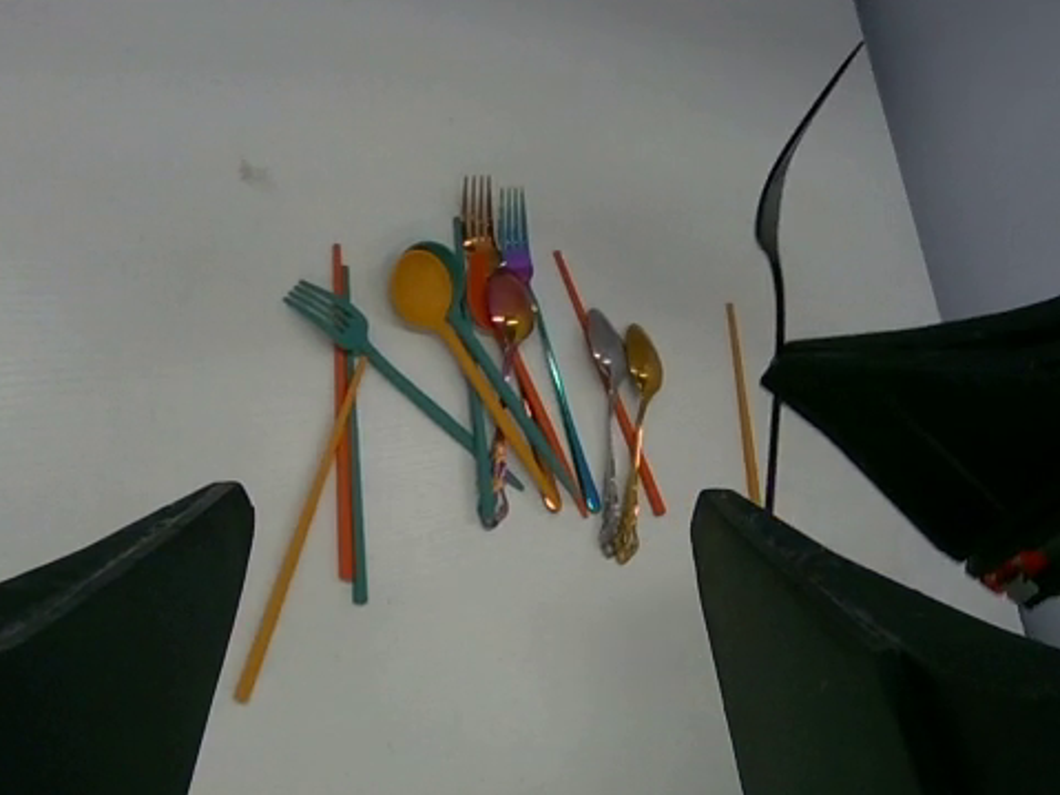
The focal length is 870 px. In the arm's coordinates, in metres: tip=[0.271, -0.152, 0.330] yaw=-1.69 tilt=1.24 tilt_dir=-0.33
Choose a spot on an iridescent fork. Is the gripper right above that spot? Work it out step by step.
Iridescent fork: pixel (514, 235)
Spot straight below the gripper: (148, 605)
Error right in the picture ~ 0.192 m
Error up in the picture ~ 0.241 m
Picture right, in the arm's axes = (cos(yaw), sin(yaw)) = (cos(-1.69), sin(-1.69)) = (-0.119, -0.993)
Picture up, in the arm's axes = (-sin(yaw), cos(yaw)) = (0.993, -0.119)
Move = error right * picture right + error up * picture up = 0.192 * (-0.119, -0.993) + 0.241 * (0.993, -0.119) = (0.216, -0.219) m
New position = tip + move = (0.271, -0.152) + (0.216, -0.219) = (0.487, -0.371) m
Distance to move = sqrt(0.216**2 + (-0.219)**2) = 0.308 m
Lined up (within 0.02 m)? 0.308 >= 0.02, so no
